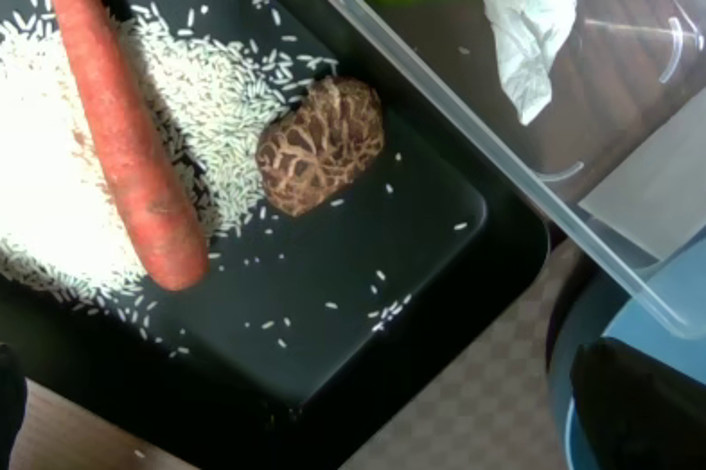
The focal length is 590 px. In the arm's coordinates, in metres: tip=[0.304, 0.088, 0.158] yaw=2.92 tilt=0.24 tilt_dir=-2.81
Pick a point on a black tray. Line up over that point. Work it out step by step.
Black tray: at (263, 409)
Spot straight below the gripper: (219, 120)
Error right in the image ≈ 0.017 m
Error up in the image ≈ -0.160 m
Image right, in the arm's axes = (cos(yaw), sin(yaw)) = (cos(2.92), sin(2.92)) = (-0.976, 0.220)
Image up, in the arm's axes = (-sin(yaw), cos(yaw)) = (-0.220, -0.976)
Move = error right * image right + error up * image up = 0.017 * (-0.976, 0.220) + (-0.160) * (-0.220, -0.976) = (0.019, 0.160) m
Target = tip + move = (0.304, 0.088) + (0.019, 0.160) = (0.323, 0.248) m
Length of the move = sqrt(0.019^2 + 0.160^2) = 0.161 m
Lined up before moving (within 0.02 m)? 0.161 >= 0.02, so no
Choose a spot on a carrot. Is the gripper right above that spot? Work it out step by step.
Carrot: at (158, 216)
Spot straight below the gripper: (219, 120)
Error right in the image ≈ -0.027 m
Error up in the image ≈ -0.032 m
Image right, in the arm's axes = (cos(yaw), sin(yaw)) = (cos(2.92), sin(2.92)) = (-0.976, 0.220)
Image up, in the arm's axes = (-sin(yaw), cos(yaw)) = (-0.220, -0.976)
Move = error right * image right + error up * image up = -0.027 * (-0.976, 0.220) + (-0.032) * (-0.220, -0.976) = (0.033, 0.025) m
Target = tip + move = (0.304, 0.088) + (0.033, 0.025) = (0.337, 0.113) m
Length of the move = sqrt(0.033^2 + 0.025^2) = 0.041 m
Lined up (within 0.02 m)? 0.041 >= 0.02, so no
